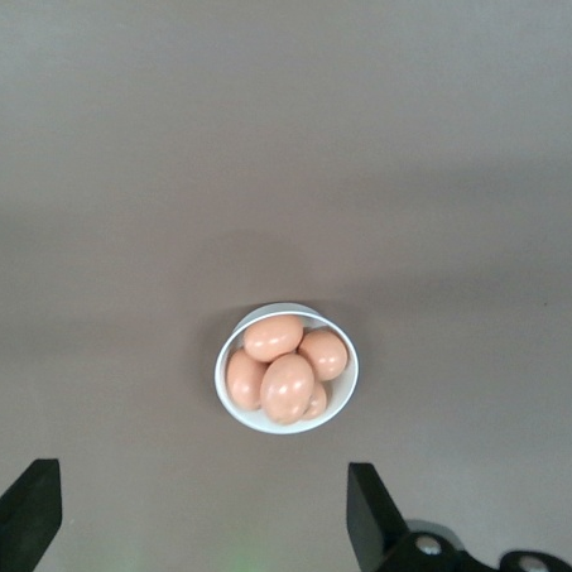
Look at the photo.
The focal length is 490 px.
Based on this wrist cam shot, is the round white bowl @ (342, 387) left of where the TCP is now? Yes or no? No.
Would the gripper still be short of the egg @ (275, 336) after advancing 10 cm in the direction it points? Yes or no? Yes.
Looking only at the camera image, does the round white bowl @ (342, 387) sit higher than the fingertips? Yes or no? Yes.
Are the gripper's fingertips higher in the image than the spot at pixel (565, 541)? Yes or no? Yes.
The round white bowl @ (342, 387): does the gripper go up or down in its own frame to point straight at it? down
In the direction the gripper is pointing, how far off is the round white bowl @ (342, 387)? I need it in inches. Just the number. 9.8
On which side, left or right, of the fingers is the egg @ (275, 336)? right
